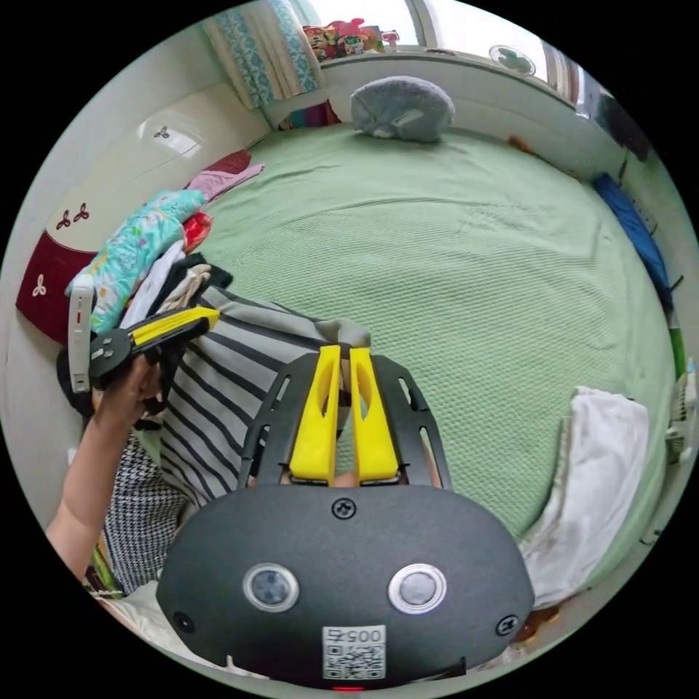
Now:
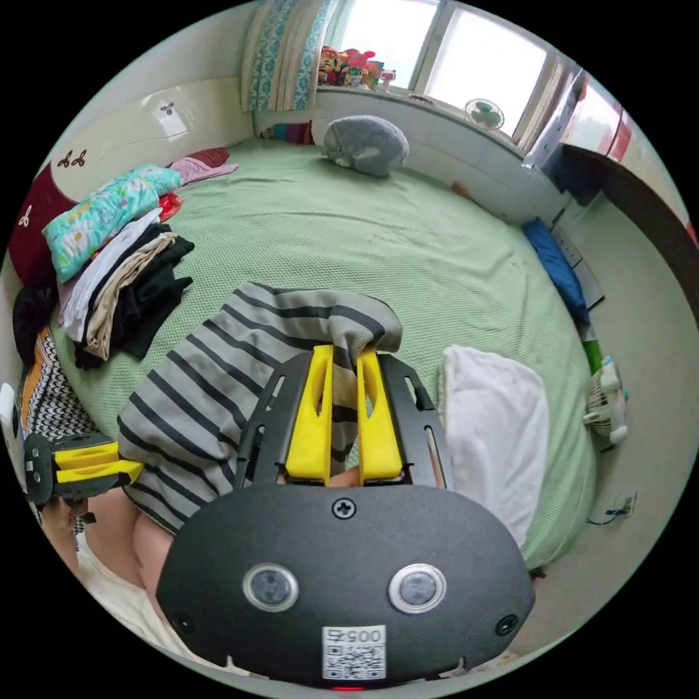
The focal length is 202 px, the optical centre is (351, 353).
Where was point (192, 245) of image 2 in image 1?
[229, 276]
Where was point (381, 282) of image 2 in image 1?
[488, 296]
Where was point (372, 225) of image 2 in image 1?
[450, 206]
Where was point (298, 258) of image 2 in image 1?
[370, 274]
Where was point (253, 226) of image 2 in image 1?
[299, 234]
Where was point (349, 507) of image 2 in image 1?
on the gripper
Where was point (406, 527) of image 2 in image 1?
on the gripper
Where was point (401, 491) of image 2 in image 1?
on the gripper
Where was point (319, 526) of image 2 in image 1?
on the gripper
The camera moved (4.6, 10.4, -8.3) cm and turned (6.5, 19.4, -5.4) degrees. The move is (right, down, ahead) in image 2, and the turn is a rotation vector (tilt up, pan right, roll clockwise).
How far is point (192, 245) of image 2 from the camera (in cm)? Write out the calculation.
Same point in image 1: (229, 276)
Lens distortion: too large to triangulate
Estimated depth ≈ 33.1 cm
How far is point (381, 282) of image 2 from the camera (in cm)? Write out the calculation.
Same point in image 1: (488, 296)
Lens distortion: too large to triangulate
Estimated depth ≈ 37.8 cm
